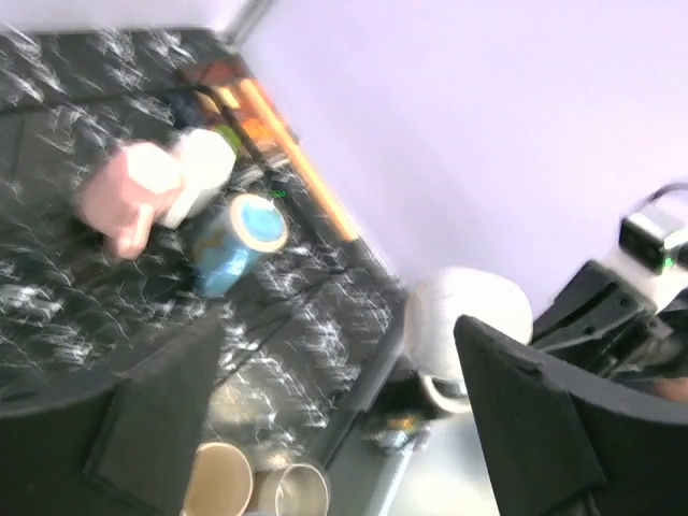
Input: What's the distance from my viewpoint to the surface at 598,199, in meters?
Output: About 0.752m
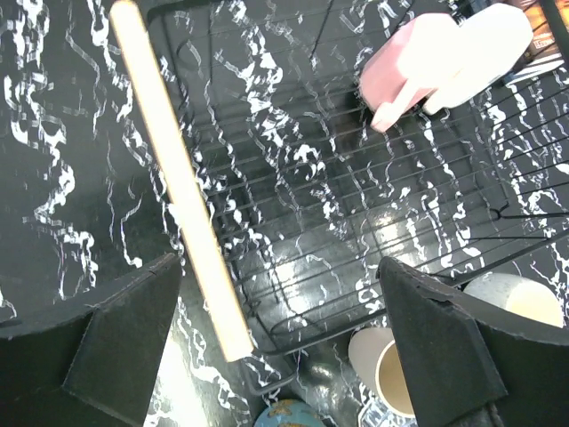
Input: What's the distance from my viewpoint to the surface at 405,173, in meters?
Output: About 0.485m
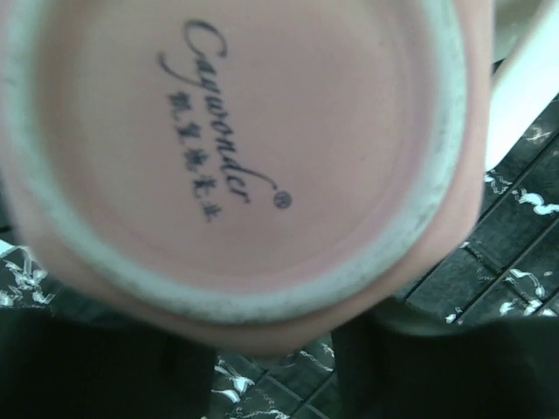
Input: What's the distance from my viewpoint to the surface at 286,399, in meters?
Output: About 0.199m
